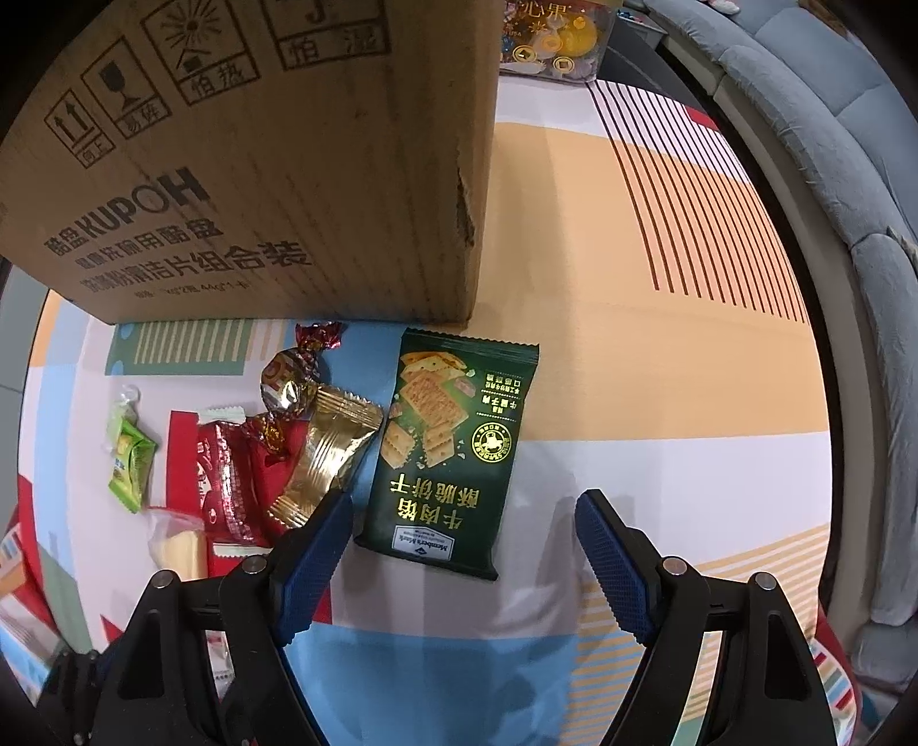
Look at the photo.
If the fingers spread to 2 cm, is the green cracker packet @ (x=447, y=449) narrow enough for them?
no
The cardboard box @ (x=205, y=159) stays put; if you carried the green cracker packet @ (x=447, y=449) there, would you move it right or left across the image?
left
Imagine the robot picked up the gold packet @ (x=345, y=420) and placed it at the cardboard box @ (x=205, y=159). Would it have moved the object closer to the camera or farther from the camera?
closer
hey, quick one: if someone slid the cardboard box @ (x=205, y=159) over to the green cracker packet @ (x=447, y=449), would it be getting closer to the camera or farther from it?
farther
Does the gold packet @ (x=345, y=420) need to move down or up in the image so that it reaches the cardboard box @ (x=205, y=159)?
up
